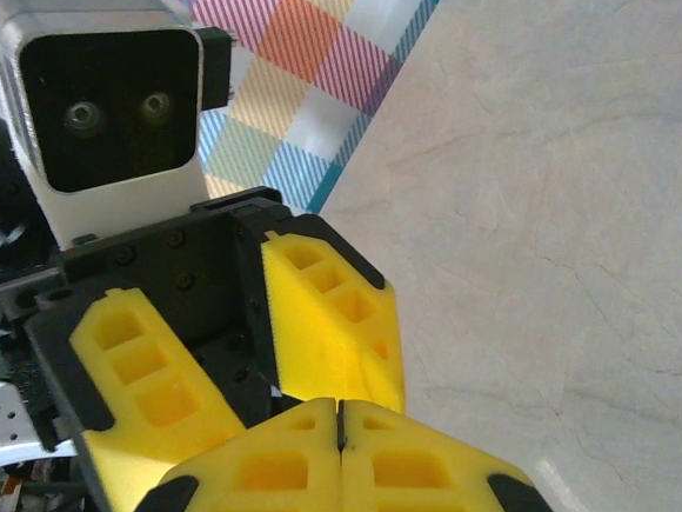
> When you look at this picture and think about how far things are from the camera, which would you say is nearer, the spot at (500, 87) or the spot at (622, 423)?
The spot at (622, 423)
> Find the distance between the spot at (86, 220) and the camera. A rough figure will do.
Around 136 millimetres
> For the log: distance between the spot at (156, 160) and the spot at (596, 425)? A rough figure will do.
Around 305 millimetres
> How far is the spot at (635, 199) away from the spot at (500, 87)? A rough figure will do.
Around 186 millimetres
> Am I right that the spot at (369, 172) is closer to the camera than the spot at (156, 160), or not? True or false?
False
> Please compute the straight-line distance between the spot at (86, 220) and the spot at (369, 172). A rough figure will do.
Around 482 millimetres
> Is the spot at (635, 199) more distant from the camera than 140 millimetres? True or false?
True
